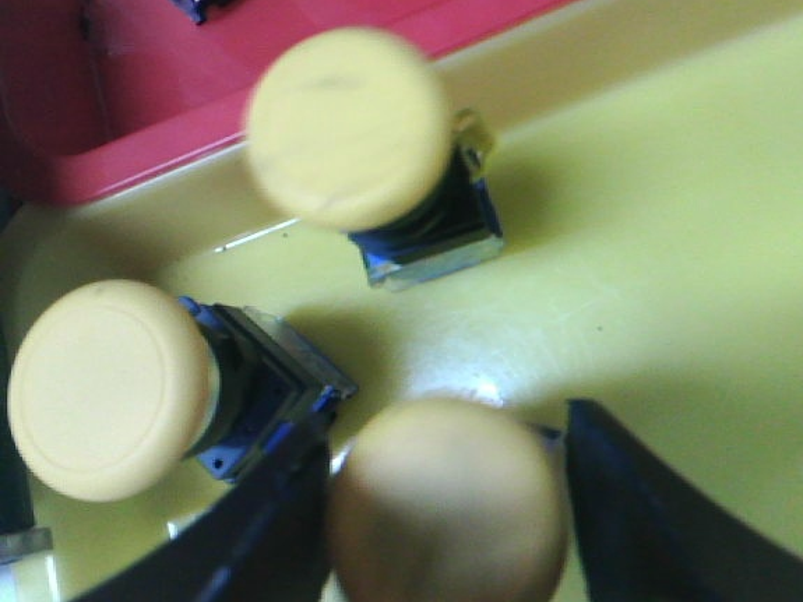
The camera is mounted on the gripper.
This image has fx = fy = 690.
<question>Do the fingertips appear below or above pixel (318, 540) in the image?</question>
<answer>Above</answer>
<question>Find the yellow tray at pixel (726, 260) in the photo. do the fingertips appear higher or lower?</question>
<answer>Lower</answer>
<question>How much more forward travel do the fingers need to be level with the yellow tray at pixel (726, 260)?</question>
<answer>7.0 cm</answer>
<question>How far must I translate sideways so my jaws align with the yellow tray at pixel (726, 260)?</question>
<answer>Right 6.9 cm</answer>
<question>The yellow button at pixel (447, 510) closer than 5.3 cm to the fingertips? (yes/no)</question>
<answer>Yes</answer>
